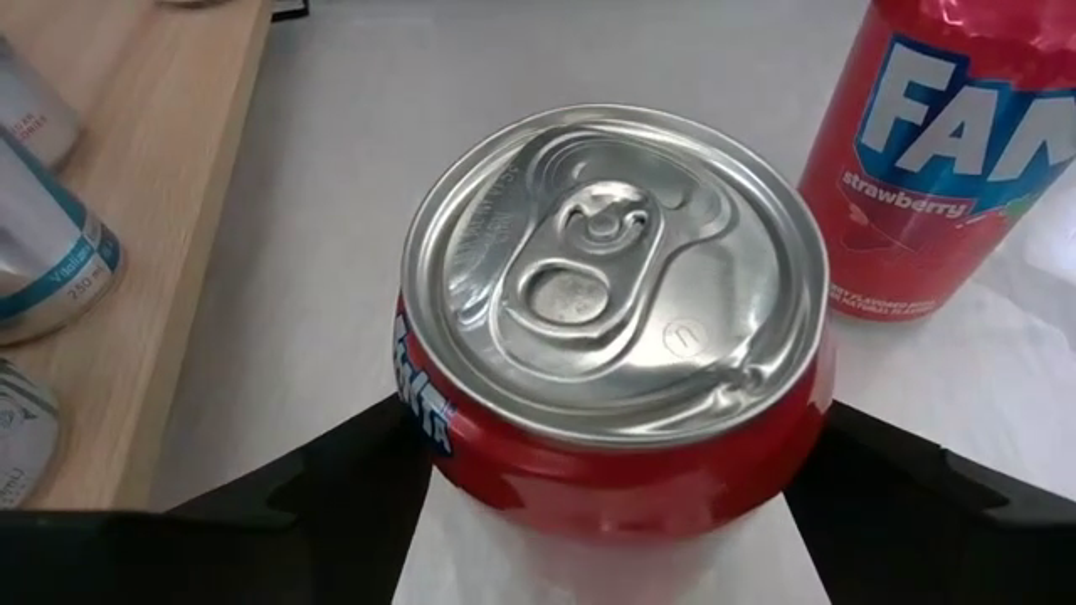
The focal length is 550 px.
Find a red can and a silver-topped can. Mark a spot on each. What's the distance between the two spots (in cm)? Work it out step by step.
Red can: pixel (614, 358), depth ≈ 7.3 cm
Silver-topped can: pixel (61, 252), depth ≈ 16.3 cm
Gap in the image plane ≈ 15.7 cm
Depth gap = 16.3 - 7.3 = 9.0 cm
Straight-line distance = √(gap in the image plane² + depth gap²) = √(15.7² + 9.0²) = 18.1 cm
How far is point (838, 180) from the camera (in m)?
0.170
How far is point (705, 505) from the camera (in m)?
0.072
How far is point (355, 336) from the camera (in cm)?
21.9
